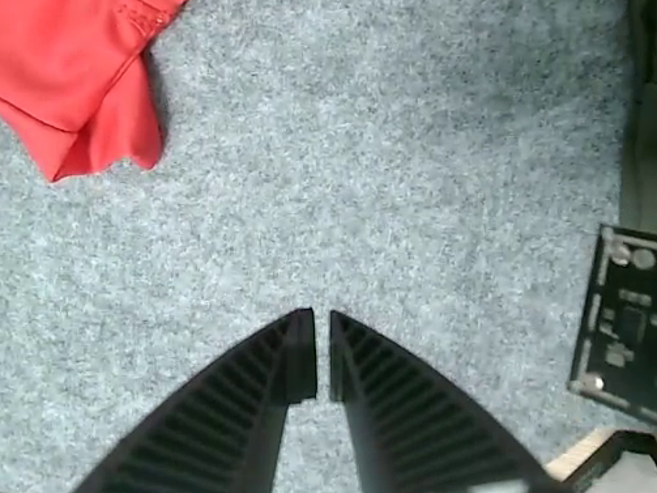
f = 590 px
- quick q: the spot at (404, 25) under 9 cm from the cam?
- no
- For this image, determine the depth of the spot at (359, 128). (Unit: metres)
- I'd say 0.21 m.
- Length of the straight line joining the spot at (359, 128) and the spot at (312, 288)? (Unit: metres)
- That's roughly 0.06 m.
